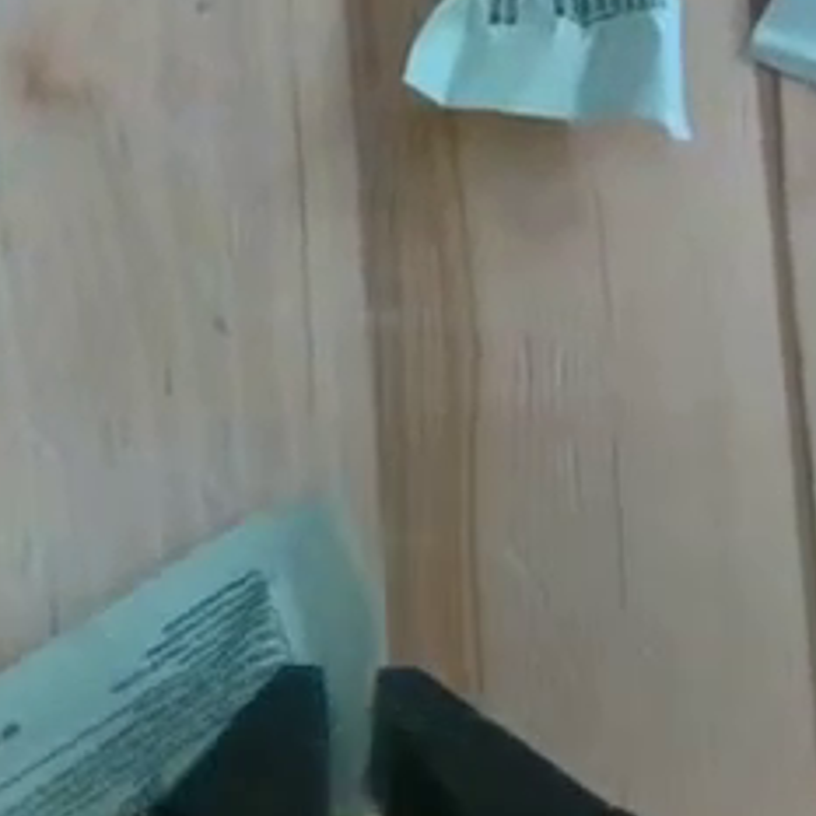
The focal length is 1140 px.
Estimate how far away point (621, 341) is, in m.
0.120
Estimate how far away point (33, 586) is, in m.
0.122
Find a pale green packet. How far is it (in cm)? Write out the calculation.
Location: (548, 43)
Opposite edges: (429, 24), (681, 24)
Size in the image = 681 - 429 = 252 px
True size ≈ 2.5 cm
Depth = focal length · true size / size in the image = 1140 · 2.5 / 252 = 11.3 cm
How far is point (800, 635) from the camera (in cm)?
11.8
